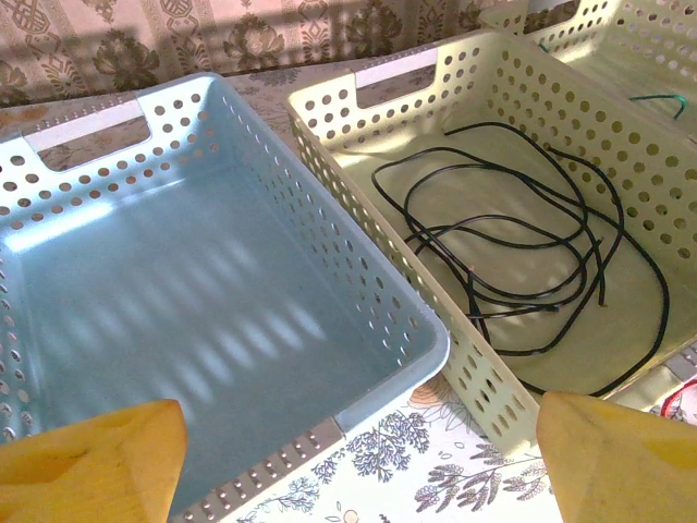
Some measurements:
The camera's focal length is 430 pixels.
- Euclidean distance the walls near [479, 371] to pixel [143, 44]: 18.8 inches.
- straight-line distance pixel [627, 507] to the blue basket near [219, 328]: 10.2 inches.
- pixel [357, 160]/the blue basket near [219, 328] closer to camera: The blue basket near [219, 328].
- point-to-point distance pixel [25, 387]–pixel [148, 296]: 3.4 inches.
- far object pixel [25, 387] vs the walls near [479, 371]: Pixel [25, 387].
